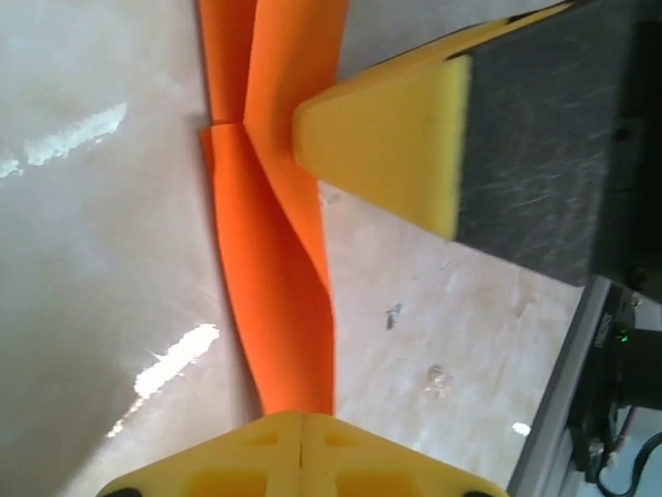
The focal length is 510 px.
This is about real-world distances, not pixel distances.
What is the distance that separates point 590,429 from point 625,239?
1.028ft

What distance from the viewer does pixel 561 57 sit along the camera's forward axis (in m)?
0.090

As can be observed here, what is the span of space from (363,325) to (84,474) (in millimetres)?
92

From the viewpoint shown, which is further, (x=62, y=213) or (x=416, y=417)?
(x=416, y=417)

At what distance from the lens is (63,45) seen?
8.8 centimetres

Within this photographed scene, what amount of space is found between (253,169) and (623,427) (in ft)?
1.475

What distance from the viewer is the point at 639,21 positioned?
9.3 cm

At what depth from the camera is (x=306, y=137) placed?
114mm

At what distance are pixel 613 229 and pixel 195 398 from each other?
3.78 inches

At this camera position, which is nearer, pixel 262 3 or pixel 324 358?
pixel 262 3

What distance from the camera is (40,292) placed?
0.085 metres

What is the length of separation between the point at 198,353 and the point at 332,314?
0.040 m

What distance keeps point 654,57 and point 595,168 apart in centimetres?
2.3

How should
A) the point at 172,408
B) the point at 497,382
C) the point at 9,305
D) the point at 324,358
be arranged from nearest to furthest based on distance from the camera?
the point at 9,305, the point at 172,408, the point at 324,358, the point at 497,382

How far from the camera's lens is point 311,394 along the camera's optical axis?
0.135m

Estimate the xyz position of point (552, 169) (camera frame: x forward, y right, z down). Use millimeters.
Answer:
(96, 41, -14)

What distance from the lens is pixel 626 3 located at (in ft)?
0.298

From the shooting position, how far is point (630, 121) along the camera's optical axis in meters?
0.099

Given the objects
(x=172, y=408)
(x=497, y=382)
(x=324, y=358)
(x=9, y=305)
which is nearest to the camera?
(x=9, y=305)

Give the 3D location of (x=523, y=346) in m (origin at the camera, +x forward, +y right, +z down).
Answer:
(0.283, 0.105, 0.054)

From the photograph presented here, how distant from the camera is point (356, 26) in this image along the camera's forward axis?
0.520 feet

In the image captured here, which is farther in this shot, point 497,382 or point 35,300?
point 497,382

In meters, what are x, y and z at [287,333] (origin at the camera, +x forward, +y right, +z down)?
(0.128, -0.011, 0.022)
